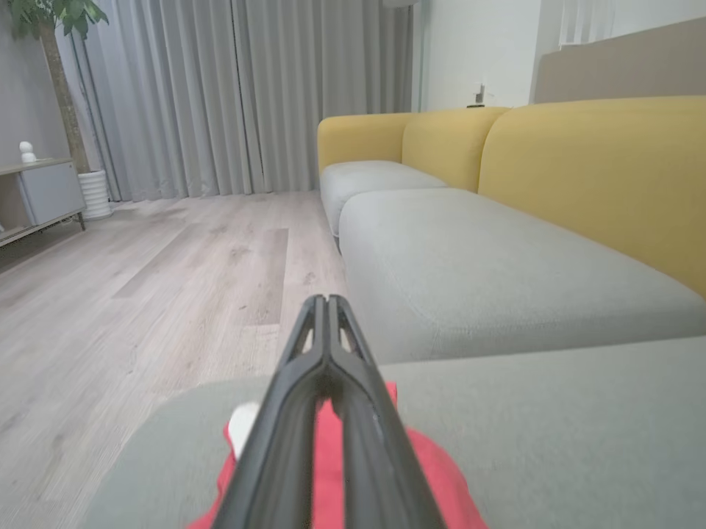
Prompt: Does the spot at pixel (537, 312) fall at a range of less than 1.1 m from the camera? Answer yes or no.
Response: yes

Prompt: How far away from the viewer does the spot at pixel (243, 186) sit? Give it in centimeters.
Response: 353.2 cm

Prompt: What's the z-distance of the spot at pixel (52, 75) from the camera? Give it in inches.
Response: 92.4 in

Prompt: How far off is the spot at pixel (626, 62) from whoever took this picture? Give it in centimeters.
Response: 123.6 cm

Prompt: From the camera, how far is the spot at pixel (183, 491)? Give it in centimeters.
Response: 28.2 cm

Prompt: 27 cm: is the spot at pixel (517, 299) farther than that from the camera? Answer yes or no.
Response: yes

